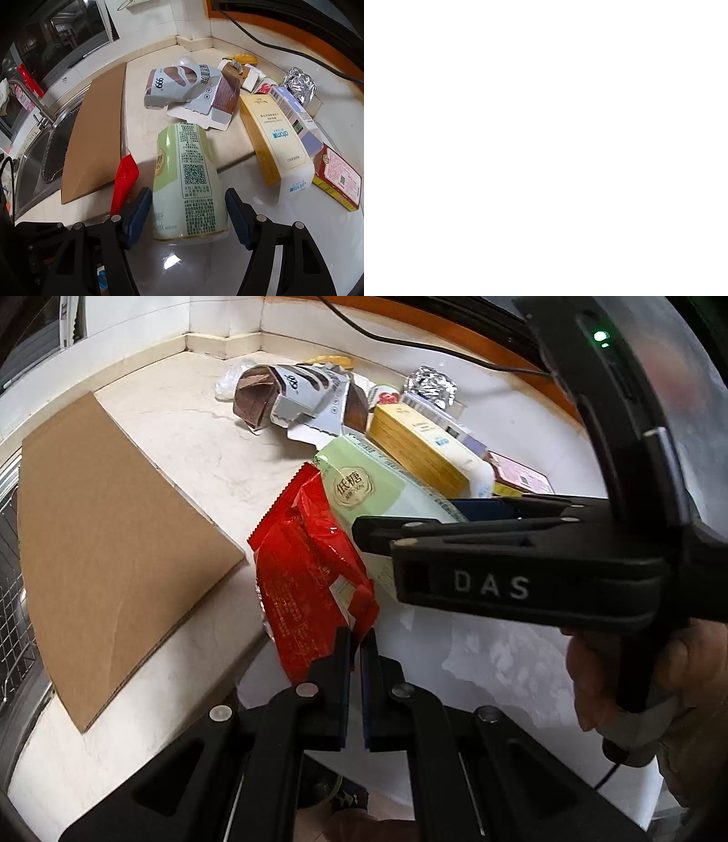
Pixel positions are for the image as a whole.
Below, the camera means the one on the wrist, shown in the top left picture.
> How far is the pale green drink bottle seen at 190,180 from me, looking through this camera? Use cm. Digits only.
10.1
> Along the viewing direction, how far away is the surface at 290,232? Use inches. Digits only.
2.2
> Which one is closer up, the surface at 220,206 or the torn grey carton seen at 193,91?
surface at 220,206
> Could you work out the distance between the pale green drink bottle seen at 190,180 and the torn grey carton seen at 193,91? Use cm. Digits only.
11.0
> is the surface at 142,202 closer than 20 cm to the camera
Yes.
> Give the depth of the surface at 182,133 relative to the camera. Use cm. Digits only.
12.8
